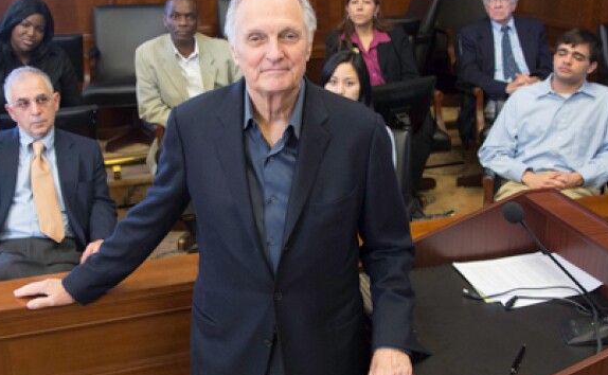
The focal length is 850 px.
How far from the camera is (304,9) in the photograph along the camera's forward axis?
153 centimetres

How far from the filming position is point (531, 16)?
667cm

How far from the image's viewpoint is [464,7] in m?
6.16

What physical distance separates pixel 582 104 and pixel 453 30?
2713 mm

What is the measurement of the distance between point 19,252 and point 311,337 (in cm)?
157

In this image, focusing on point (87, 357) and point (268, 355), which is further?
point (87, 357)

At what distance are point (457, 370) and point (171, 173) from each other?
649mm

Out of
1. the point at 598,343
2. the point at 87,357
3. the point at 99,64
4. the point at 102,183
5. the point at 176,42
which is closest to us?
the point at 598,343

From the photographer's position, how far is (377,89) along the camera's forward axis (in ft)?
12.9

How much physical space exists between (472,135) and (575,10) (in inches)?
65.1

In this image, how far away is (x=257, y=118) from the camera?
5.24 ft

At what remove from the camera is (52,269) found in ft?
9.18

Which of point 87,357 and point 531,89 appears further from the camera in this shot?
point 531,89

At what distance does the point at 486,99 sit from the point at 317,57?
155 cm

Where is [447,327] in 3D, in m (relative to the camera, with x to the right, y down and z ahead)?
(0.29, 0.28, 1.70)

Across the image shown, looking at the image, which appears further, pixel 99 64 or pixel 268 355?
pixel 99 64

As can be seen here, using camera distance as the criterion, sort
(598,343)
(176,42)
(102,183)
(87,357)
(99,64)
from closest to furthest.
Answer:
(598,343) < (87,357) < (102,183) < (176,42) < (99,64)

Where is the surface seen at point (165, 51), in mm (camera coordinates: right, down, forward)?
(-754, -741, 4614)

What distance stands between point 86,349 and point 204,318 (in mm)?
454

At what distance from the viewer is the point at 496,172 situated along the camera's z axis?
358 centimetres

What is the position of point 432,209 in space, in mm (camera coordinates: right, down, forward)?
(717, 122, 4745)

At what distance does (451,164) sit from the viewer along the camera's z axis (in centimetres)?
556

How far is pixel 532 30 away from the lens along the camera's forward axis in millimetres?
5196
